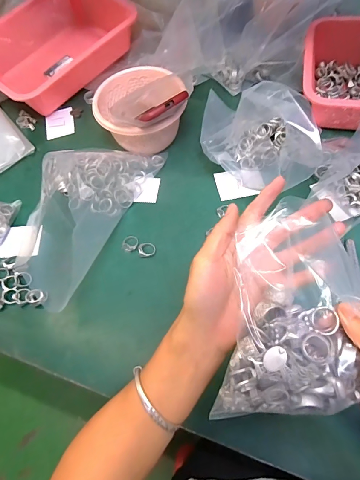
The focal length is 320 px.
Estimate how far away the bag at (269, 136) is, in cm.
53.2
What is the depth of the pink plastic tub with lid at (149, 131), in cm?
55.6
